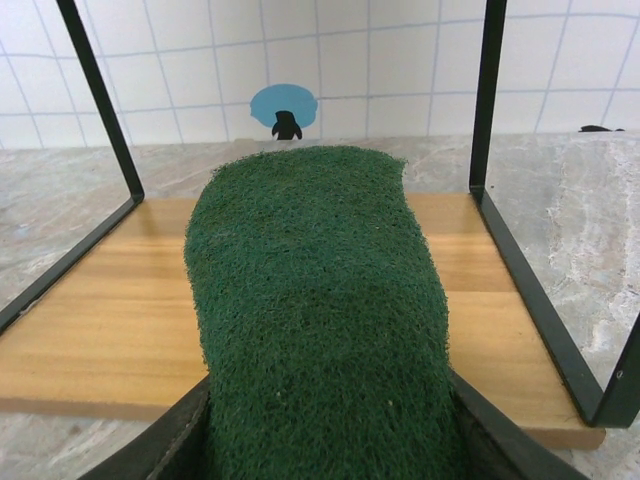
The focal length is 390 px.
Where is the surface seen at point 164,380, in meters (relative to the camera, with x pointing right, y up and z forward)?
(-0.071, -0.062, 0.172)

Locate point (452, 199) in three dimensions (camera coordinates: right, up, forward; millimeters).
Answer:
(97, 31, 296)

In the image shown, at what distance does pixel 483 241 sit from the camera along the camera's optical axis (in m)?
0.245

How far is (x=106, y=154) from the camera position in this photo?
1.614ft

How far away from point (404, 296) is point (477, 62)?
46.1cm

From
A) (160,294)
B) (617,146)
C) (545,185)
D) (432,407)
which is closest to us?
(432,407)

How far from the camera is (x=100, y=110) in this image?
11.68 inches

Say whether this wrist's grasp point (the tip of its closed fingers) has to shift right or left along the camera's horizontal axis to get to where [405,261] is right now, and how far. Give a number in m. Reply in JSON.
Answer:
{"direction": "right", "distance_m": 0.017}

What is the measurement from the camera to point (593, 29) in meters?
0.421

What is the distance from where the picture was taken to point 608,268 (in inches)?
9.10

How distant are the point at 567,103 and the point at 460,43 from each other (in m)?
0.150

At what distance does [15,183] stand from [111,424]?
15.35 inches

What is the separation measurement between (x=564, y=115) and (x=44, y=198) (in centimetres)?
59.0

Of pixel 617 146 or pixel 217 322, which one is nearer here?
pixel 217 322

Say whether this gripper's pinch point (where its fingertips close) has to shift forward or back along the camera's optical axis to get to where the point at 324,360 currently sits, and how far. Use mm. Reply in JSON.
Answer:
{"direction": "back", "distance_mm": 23}

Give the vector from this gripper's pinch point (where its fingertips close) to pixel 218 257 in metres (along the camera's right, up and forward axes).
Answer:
(-0.029, 0.030, 0.005)

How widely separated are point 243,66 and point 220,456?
0.503m

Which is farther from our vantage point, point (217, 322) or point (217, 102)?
point (217, 102)

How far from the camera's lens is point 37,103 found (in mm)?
554

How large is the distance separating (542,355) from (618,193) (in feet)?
0.710

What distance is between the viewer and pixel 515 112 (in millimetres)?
478

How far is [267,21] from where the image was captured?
0.461m

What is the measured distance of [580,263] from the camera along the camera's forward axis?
23.8 centimetres

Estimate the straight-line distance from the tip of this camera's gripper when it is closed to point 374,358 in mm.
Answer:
27

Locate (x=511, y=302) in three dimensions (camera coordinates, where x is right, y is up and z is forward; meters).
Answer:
(0.095, -0.031, 0.197)

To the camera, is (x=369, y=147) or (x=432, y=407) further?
(x=369, y=147)

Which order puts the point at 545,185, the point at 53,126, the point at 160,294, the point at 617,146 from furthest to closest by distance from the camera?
the point at 53,126 > the point at 617,146 > the point at 545,185 > the point at 160,294
